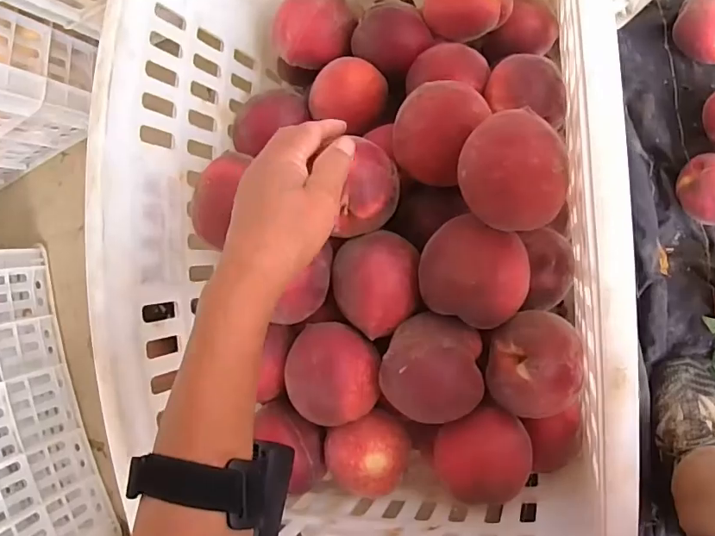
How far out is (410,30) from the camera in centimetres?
44.1

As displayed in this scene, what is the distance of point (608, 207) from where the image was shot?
22.3cm

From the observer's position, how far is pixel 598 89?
22.4cm

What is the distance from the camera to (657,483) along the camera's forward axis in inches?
19.00

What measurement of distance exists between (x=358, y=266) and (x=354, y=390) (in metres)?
0.09

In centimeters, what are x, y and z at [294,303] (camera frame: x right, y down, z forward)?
(-4.7, 2.6, 39.2)

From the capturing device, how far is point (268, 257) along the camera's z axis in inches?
10.92

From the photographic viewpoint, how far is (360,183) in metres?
0.38

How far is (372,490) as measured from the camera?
396 millimetres

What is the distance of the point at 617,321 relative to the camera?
222 millimetres

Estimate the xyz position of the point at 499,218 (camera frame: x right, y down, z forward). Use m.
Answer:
(0.087, -0.031, 0.318)

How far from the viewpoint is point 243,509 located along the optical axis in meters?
0.24

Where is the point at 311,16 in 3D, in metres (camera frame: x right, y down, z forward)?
(-0.055, -0.230, 0.452)

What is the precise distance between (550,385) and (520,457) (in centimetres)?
7.0
